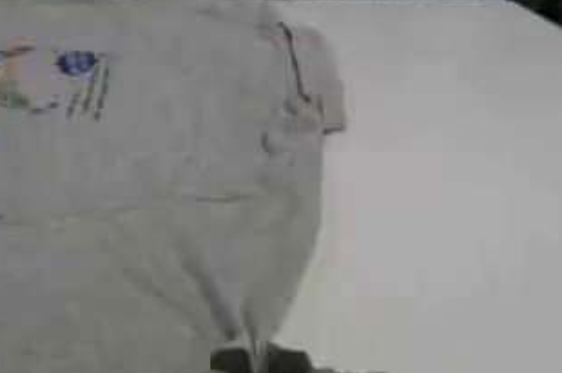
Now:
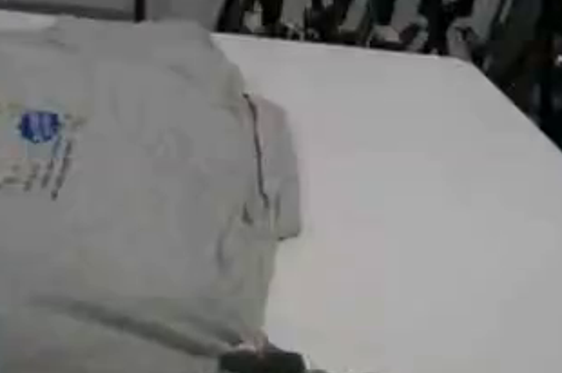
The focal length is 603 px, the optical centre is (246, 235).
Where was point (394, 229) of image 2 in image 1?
[473, 163]
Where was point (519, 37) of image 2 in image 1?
out of view
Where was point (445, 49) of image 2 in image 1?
hidden
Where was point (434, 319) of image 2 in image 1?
[550, 253]
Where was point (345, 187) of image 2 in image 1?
[405, 126]
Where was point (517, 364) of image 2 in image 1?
out of view
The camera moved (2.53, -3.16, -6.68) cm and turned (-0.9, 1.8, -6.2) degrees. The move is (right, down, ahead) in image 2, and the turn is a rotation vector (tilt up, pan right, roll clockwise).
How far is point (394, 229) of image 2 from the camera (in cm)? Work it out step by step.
Same point in image 1: (473, 163)
Lens distortion: small
Corrected for the turn = (473, 163) rotated by (0.9, -1.8, 6.2) degrees = (459, 178)
Shift in x = 459 − 394 = 65 px
Pixels from centre = 459 − 246 = 213 px
Depth = (focal length × move right − pixels from centre × move ahead) / shift = (603 × 2.53 − 213 × (-6.68)) / 65 = (1525.59 − (-1422.84)) / 65 = 2948.43 / 65 = 45.4 cm
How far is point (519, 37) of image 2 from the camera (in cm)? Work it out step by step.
Same point in image 1: out of view, so can't triangulate
Depth ≈ 125.0 cm
